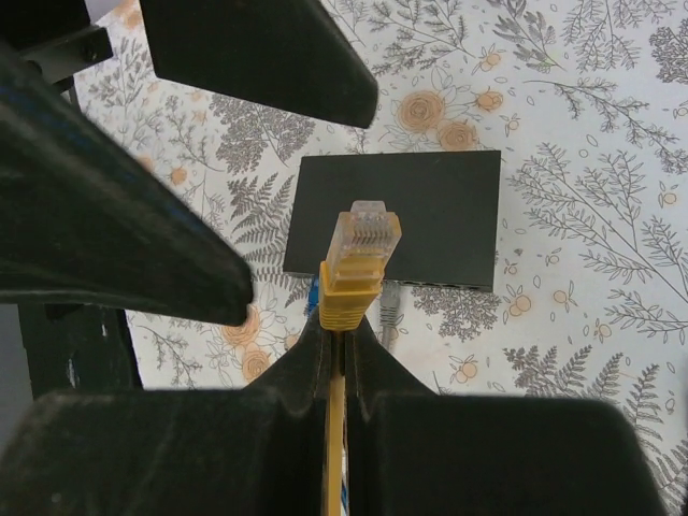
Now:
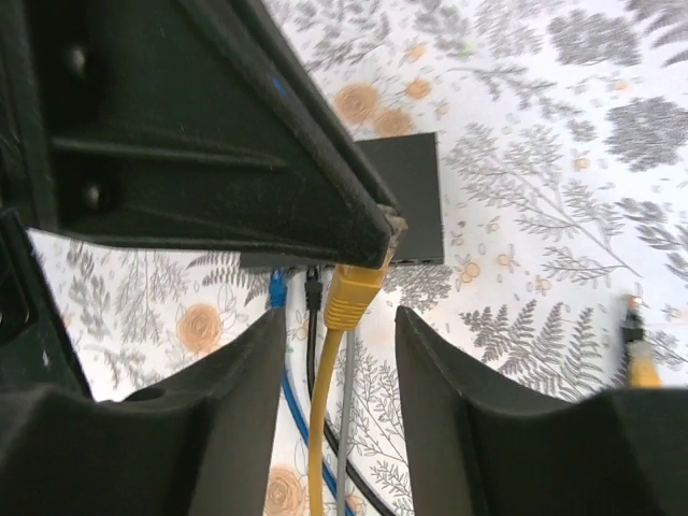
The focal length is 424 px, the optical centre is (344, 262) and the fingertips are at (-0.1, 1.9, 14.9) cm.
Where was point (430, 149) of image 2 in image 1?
[494, 167]
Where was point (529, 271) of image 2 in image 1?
[588, 313]
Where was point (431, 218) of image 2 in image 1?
[483, 242]
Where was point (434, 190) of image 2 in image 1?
[492, 212]
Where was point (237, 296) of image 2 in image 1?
[278, 297]
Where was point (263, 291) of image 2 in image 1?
[304, 296]
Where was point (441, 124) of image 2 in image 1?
[509, 140]
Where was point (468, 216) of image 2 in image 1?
[526, 244]
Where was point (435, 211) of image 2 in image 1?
[490, 234]
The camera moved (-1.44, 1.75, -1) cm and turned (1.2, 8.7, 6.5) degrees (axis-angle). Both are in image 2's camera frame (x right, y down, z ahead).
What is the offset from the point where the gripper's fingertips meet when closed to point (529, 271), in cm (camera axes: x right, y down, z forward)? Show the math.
In image 1: (588, 313)
Lens distortion: small
Corrected for the turn = (588, 313) rotated by (-1.2, -8.7, -6.5) degrees = (513, 296)
Disparity in y = 296 - 271 = 25 px
Pixels from centre = 296 - 262 = 34 px
Depth = (focal length * move down - pixels from centre * move ahead) / disparity = (424 * 1.75 - 34 * (-1)) / 25 = (742 - (-34)) / 25 = 776 / 25 = 31.0 cm
Right of the camera = (x - centre x) * depth / focal length = (529 - 344) * 31.0 / 424 = 13.5 cm
Down from the camera = (y - centre y) * depth / focal length = (271 - 262) * 31.0 / 424 = 0.7 cm
From the fingertips = (right, down, depth) - fingertips = (13.5, 0.7, 31.0) - (-0.1, 1.9, 14.9) = (13.6, -1.2, 16.1) cm
Between the fingers? no
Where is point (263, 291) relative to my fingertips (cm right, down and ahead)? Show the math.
In image 1: (304, 296)
Lens distortion: small
Corrected for the turn = (304, 296) rotated by (-1.2, -8.7, -6.5) degrees = (242, 314)
Disparity in y = 314 - 291 = 23 px
Pixels from centre = 314 - 262 = 52 px
Depth = (focal length * move down - pixels from centre * move ahead) / disparity = (424 * 1.75 - 52 * (-1)) / 23 = (742 - (-52)) / 23 = 794 / 23 = 34.5 cm
Right of the camera = (x - centre x) * depth / focal length = (263 - 344) * 34.5 / 424 = -6.6 cm
Down from the camera = (y - centre y) * depth / focal length = (291 - 262) * 34.5 / 424 = 2.4 cm
From the fingertips = (right, down, depth) - fingertips = (-6.6, 2.4, 34.5) - (-0.1, 1.9, 14.9) = (-6.5, 0.5, 19.6) cm
Between the fingers? no
